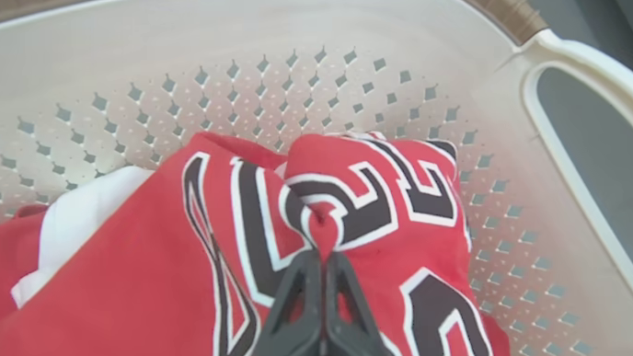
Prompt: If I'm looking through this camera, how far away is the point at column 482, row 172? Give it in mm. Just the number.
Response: 189

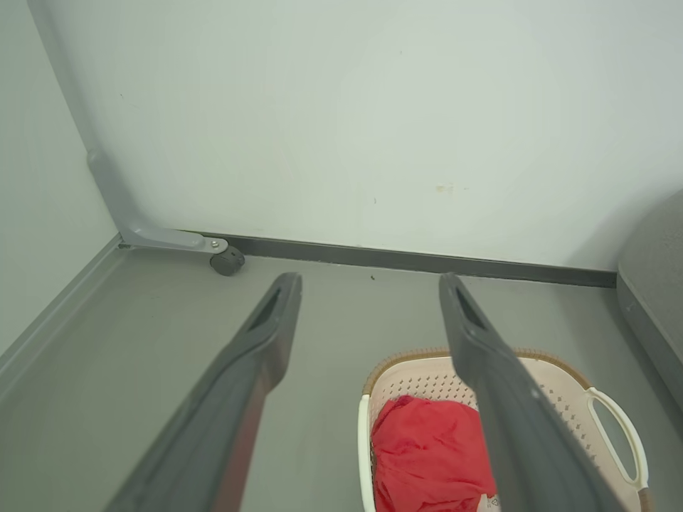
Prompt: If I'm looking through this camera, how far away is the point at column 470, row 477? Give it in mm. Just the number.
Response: 399

